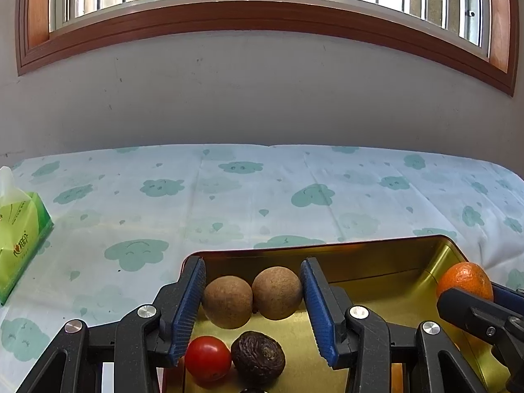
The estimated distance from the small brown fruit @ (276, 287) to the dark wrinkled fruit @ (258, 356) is 6 cm.
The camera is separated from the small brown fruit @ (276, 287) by 10 cm.
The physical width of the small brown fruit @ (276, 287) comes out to 2 cm.
